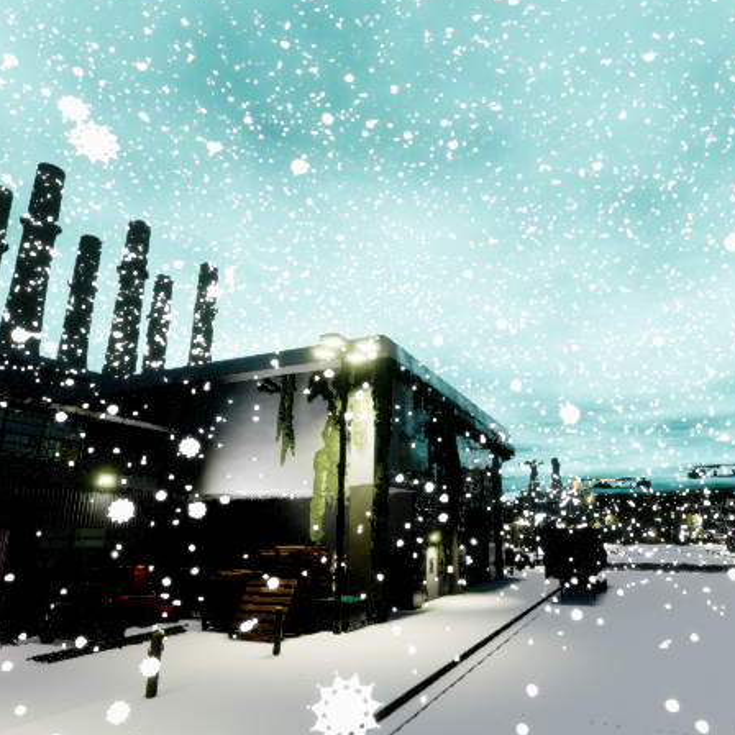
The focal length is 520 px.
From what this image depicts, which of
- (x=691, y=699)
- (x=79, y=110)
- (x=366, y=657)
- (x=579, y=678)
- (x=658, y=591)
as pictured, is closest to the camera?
(x=79, y=110)

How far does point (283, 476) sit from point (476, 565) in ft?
54.5

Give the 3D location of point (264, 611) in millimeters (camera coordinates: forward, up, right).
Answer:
(17119, -8047, -3278)

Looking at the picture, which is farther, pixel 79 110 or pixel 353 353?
pixel 353 353

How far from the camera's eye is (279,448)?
74.2 ft

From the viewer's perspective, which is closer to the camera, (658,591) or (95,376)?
(658,591)

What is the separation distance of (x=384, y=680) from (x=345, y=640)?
469cm

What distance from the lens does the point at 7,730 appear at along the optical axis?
899 centimetres

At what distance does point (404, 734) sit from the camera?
8.77 metres

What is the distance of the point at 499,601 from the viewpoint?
77.8 ft

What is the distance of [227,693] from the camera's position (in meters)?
10.7

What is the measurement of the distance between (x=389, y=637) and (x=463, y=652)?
3.10 metres

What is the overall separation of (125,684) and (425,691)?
6.82m

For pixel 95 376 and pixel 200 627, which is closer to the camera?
pixel 200 627

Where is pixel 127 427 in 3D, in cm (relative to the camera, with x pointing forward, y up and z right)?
(2204, -253, -952)

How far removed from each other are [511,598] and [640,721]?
16838 mm

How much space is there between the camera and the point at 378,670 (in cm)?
1204

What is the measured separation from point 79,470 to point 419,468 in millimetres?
14089

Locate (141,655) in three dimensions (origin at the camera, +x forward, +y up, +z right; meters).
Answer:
(15.06, -8.21, -6.30)

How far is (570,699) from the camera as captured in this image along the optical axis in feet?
33.6

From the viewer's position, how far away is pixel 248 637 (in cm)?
1656

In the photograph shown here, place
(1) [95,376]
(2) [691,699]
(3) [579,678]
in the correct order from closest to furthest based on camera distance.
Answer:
(2) [691,699] → (3) [579,678] → (1) [95,376]

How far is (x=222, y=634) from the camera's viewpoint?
18.0 m
